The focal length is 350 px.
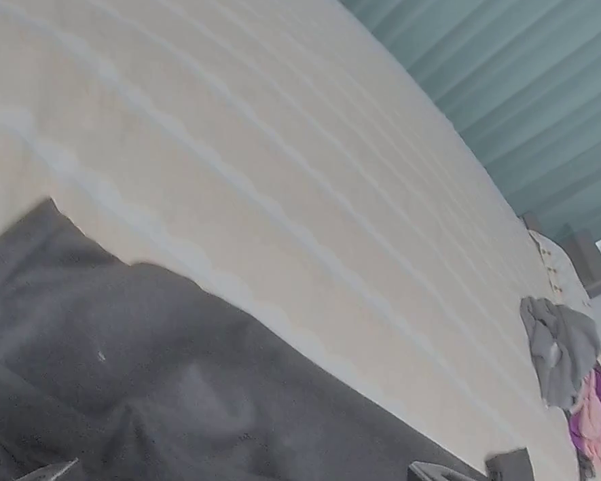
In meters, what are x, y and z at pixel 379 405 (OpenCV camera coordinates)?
(0.052, 0.101, 0.206)

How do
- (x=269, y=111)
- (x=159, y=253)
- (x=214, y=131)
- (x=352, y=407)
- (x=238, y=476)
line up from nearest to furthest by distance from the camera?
1. (x=238, y=476)
2. (x=159, y=253)
3. (x=352, y=407)
4. (x=214, y=131)
5. (x=269, y=111)

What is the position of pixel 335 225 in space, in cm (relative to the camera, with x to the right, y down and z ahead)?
(2.8, -1.2, 28.7)

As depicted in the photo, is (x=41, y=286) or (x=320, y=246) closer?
(x=41, y=286)

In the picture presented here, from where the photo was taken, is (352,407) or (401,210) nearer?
(352,407)

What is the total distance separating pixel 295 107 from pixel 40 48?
232mm

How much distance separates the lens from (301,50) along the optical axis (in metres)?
0.46

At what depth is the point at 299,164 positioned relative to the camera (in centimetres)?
29.6

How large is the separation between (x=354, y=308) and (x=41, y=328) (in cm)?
19.9

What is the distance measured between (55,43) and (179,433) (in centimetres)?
23.9

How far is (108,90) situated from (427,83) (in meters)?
1.56

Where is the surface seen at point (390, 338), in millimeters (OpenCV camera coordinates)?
(71, 73, 262)

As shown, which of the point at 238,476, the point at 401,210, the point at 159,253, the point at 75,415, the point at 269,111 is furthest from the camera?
the point at 401,210

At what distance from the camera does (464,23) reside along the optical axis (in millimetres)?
1302

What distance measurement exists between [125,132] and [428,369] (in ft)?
0.94

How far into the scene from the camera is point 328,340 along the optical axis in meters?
0.21

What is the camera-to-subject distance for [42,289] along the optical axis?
0.345ft

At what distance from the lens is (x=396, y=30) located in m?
1.38

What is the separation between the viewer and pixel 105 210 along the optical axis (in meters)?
0.15

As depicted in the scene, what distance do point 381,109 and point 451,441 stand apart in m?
0.49

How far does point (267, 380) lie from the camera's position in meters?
0.16

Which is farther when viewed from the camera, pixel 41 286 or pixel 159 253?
pixel 159 253

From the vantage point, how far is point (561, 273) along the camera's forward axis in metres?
1.21
